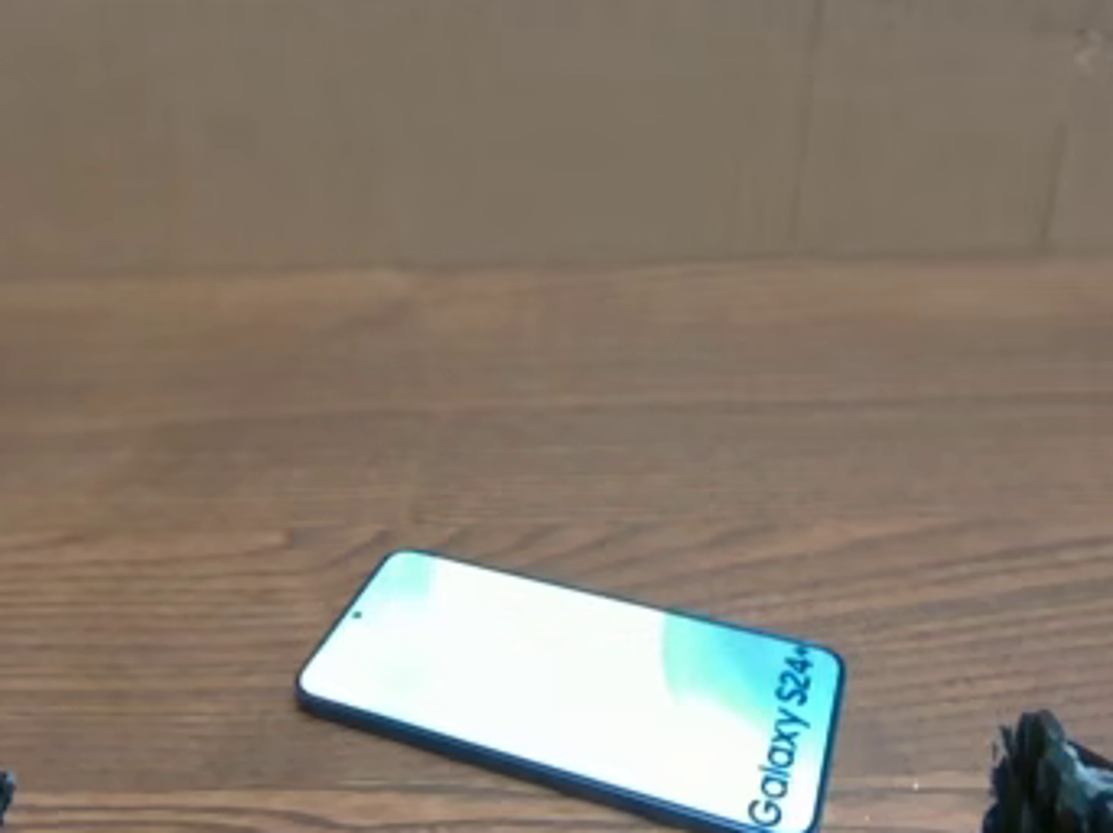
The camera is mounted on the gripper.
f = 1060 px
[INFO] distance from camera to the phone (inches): 12.2
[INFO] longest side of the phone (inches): 6.2
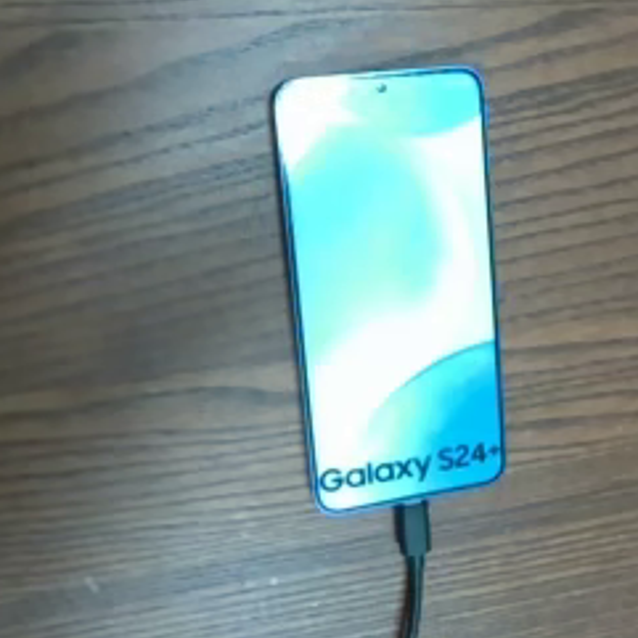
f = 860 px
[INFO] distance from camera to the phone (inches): 11.8
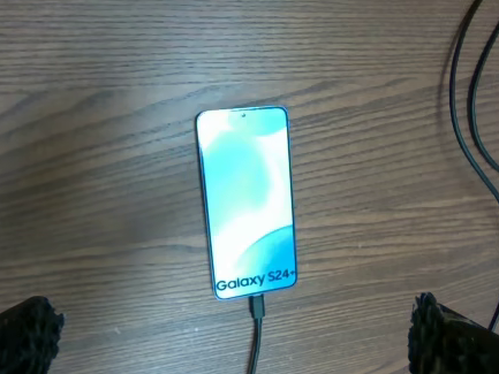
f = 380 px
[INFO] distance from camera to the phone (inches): 11.8
